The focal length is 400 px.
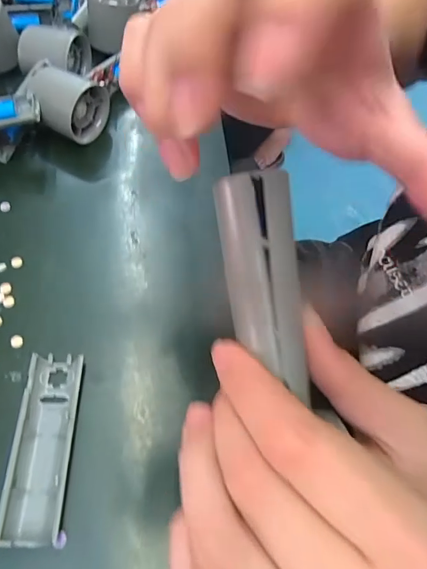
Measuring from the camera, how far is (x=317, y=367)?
0.561 ft

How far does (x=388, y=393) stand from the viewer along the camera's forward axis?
17.4cm

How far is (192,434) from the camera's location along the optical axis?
0.538ft

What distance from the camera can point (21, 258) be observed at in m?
0.314

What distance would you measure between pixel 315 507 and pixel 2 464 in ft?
0.673

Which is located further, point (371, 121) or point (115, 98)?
point (115, 98)

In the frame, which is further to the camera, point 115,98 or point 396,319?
point 115,98

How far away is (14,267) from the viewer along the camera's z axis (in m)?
0.308

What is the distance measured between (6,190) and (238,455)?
31.7 cm

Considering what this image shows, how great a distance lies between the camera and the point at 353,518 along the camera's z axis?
4.96 inches

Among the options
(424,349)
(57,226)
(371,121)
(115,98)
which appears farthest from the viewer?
(115,98)

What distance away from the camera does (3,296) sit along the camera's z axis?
296 mm

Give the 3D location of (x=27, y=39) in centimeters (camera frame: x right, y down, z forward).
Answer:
(-19.4, -25.6, 37.5)

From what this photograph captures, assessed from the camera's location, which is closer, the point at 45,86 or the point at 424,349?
the point at 424,349

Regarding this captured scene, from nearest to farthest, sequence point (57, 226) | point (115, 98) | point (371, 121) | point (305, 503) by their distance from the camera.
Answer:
point (305, 503)
point (371, 121)
point (57, 226)
point (115, 98)

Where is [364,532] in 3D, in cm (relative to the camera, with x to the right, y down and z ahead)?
(4.1, 6.8, 12.4)

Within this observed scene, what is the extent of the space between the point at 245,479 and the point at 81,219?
0.903ft

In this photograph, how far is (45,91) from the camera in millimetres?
339

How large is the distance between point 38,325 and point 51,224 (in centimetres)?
9.4

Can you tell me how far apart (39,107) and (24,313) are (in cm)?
18.2

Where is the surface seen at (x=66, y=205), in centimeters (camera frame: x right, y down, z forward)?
(-13.8, -7.6, 35.3)

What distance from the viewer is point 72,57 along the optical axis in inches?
15.22

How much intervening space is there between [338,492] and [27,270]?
271 millimetres
